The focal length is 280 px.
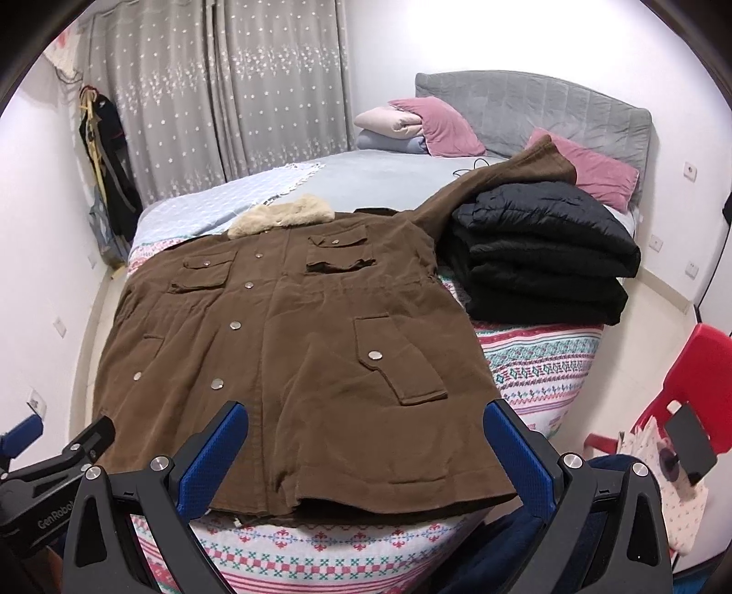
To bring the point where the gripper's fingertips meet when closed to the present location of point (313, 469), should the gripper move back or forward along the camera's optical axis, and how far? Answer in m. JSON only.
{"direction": "forward", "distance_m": 0.043}

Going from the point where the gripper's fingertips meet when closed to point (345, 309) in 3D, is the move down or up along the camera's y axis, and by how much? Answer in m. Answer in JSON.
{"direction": "up", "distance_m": 0.046}

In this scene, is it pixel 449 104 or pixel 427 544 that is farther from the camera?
pixel 449 104

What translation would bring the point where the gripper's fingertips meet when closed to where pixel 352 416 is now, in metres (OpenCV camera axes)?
(-0.014, 0.042, 0.087)

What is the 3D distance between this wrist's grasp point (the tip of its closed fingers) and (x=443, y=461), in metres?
0.104

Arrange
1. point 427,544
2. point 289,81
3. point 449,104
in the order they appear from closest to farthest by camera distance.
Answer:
point 427,544
point 449,104
point 289,81

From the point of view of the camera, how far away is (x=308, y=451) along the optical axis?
0.601ft

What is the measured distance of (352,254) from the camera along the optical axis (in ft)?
1.335

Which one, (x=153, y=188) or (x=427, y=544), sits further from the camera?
(x=153, y=188)

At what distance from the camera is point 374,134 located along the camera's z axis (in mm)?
1587

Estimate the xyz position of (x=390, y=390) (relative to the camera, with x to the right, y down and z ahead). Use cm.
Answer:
(1.9, 6.2, 23.7)

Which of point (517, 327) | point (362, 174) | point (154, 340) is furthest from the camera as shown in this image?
point (362, 174)

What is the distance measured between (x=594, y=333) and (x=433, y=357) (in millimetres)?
309

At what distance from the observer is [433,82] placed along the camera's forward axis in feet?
5.055

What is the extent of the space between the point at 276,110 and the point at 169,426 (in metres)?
2.706

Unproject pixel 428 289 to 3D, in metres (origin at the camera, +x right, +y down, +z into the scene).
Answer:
(0.073, -0.034, 0.336)

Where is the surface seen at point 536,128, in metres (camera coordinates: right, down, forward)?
(0.960, -1.081, 1.122)

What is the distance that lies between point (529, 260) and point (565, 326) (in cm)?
12.8

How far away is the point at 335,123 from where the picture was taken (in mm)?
2349

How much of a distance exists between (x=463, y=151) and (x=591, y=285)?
1514mm

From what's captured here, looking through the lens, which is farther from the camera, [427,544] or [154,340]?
[154,340]

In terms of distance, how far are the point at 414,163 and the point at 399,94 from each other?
143.8cm

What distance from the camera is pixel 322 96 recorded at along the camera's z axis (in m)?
2.089

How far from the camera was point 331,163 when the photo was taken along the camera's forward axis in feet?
3.662

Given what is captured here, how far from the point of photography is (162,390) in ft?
0.733

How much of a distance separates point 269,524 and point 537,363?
33.5 centimetres

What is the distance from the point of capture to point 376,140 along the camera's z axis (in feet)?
5.193
